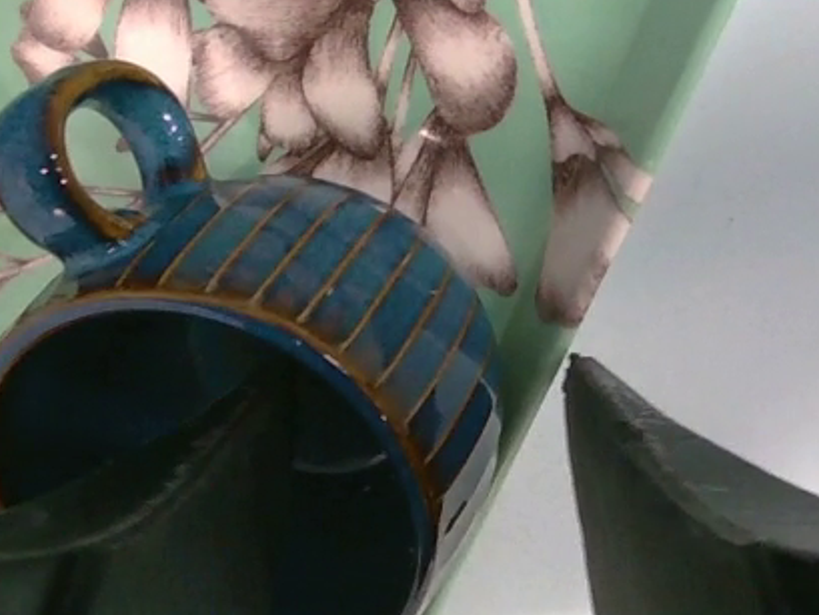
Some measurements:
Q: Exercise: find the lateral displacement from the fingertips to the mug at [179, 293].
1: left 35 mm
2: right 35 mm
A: 1
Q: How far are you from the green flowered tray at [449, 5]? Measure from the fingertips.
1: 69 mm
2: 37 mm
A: 1
